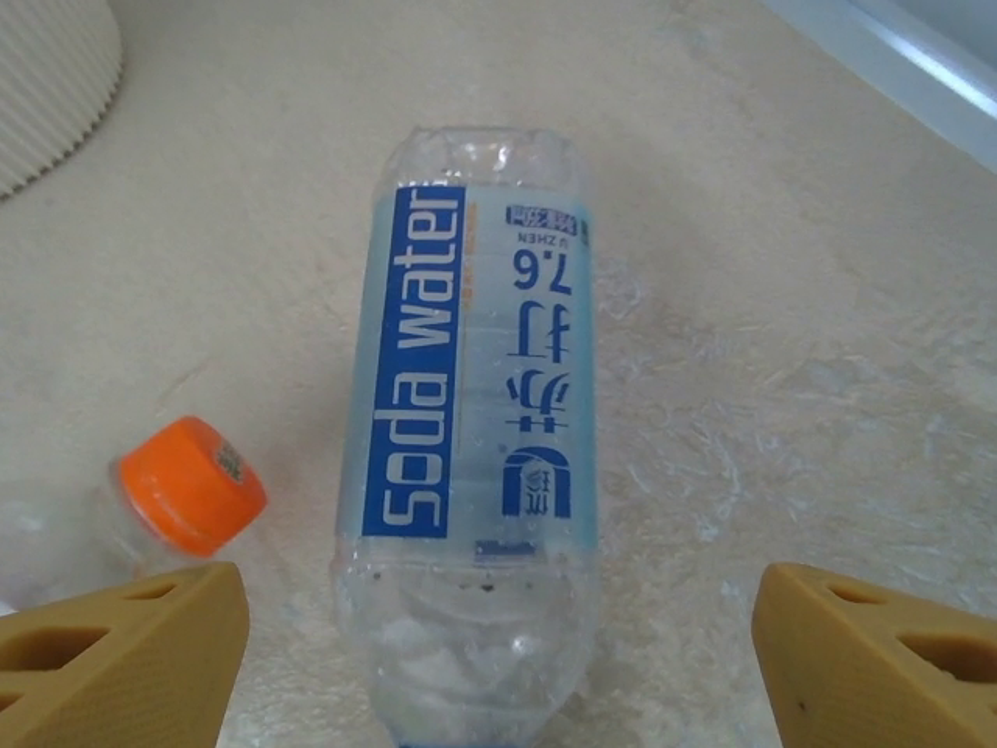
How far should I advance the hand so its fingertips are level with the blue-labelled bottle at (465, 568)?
1.7 cm
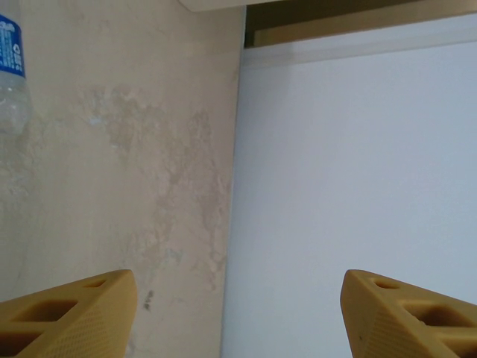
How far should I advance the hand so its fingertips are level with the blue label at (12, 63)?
16.7 cm
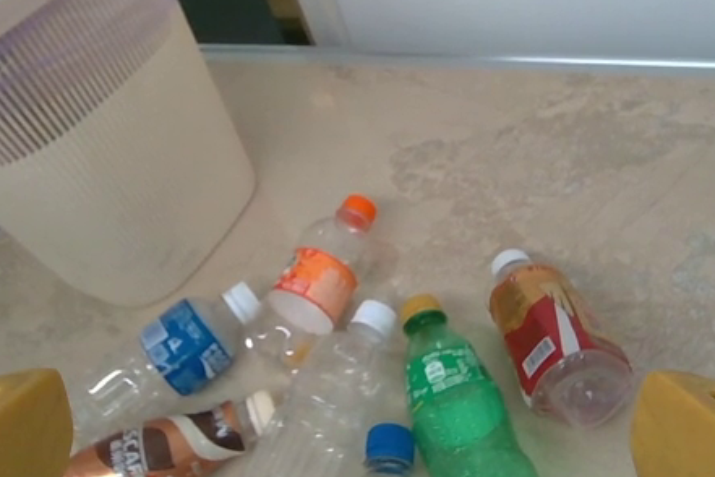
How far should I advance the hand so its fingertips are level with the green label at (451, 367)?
22.5 cm
